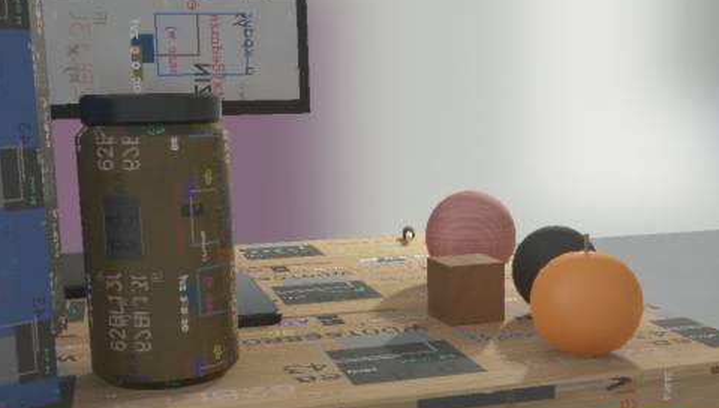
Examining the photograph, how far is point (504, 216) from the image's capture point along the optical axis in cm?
72.5

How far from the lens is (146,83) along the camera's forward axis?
80.3 cm

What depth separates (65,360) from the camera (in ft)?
1.811

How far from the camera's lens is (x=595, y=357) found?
1.706ft

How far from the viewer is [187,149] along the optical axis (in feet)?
1.567

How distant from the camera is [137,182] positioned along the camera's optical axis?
472 millimetres

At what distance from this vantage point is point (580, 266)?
1.665 feet

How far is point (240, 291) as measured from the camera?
692 mm

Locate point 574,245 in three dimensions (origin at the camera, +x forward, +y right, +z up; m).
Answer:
(0.607, 0.134, -0.026)

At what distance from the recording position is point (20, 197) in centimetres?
45.6
